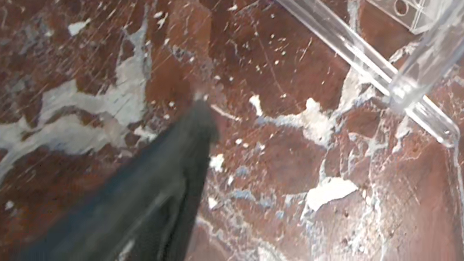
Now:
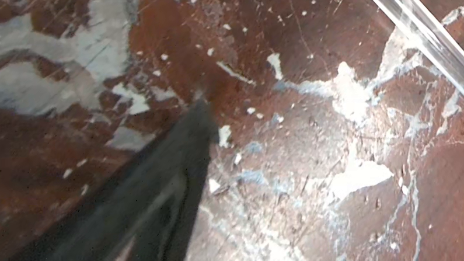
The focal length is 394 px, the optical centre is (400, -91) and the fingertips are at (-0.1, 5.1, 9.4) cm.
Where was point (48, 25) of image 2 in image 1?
[87, 87]
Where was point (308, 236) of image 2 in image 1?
[289, 242]
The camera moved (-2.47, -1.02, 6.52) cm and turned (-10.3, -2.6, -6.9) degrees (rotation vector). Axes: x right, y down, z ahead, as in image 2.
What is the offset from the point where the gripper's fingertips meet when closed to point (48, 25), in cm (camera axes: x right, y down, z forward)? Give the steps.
Match in image 1: (87, 87)
Lens distortion: small
Corrected for the turn = (87, 87) rotated by (10.3, 2.6, 6.9) degrees = (117, -31)
Parallax in x = 117 - 48 = 69 px
Pixels from centre = 117 - 400 = -283 px
Depth = (focal length · move right - pixels from centre · move ahead) / parallax = (394 · (-2.47) - (-283) · 6.52) / 69 = (-973.18 - (-1845.16)) / 69 = 871.98 / 69 = 12.6 cm
Right of the camera ≈ -11.3 cm
Down from the camera ≈ 3.5 cm
Offset = (right, down, depth) - fingertips = (-11.3, 3.5, 12.6) - (-0.1, 5.1, 9.4) = (-11.2, -1.6, 3.2) cm
If I closed now, would that point be between the fingertips? no
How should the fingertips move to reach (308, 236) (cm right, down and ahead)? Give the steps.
Match in image 1: (289, 242)
Lens distortion: small
Corrected for the turn = (289, 242) rotated by (10.3, 2.6, 6.9) degrees = (290, 121)
Parallax in y = 121 - 236 = -115 px
Pixels from centre = 121 - (-91) = 212 px
Depth = (focal length · move down - pixels from centre · move ahead) / parallax = (394 · (-1.02) - 212 · 6.52) / (-115) = (-401.88 - 1382.24) / (-115) = -1784.12 / (-115) = 15.5 cm
Right of the camera ≈ -3.7 cm
Down from the camera ≈ 12.1 cm
Offset = (right, down, depth) - fingertips = (-3.7, 12.1, 15.5) - (-0.1, 5.1, 9.4) = (-3.6, 7.0, 6.1) cm
If I closed now, would that point be between the fingertips? no
